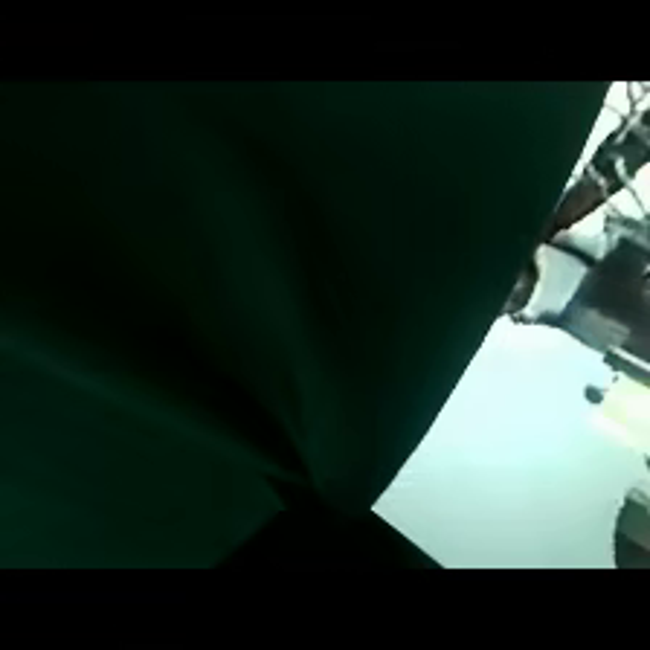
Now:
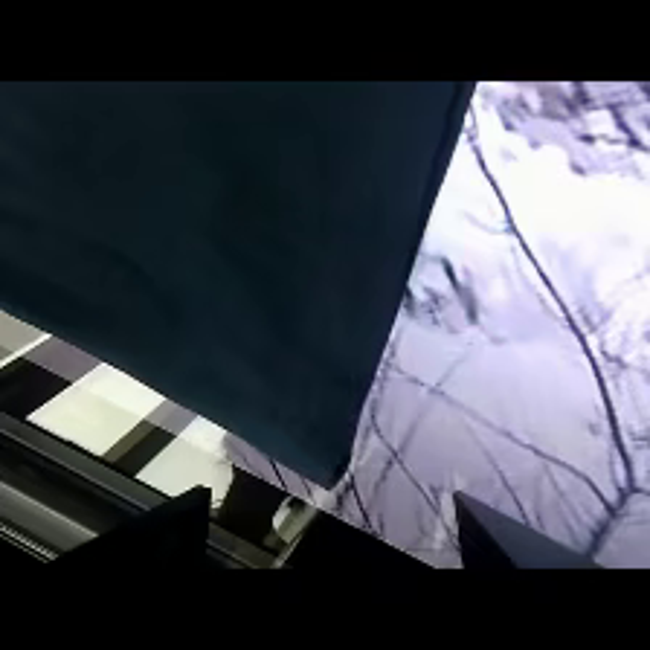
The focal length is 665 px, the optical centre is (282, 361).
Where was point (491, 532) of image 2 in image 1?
on the gripper
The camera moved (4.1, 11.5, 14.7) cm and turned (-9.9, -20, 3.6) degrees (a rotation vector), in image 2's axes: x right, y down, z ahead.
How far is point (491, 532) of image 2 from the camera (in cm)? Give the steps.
Same point in image 1: it moves with the camera, so can't triangulate
Depth by eye ≈ 13.4 cm
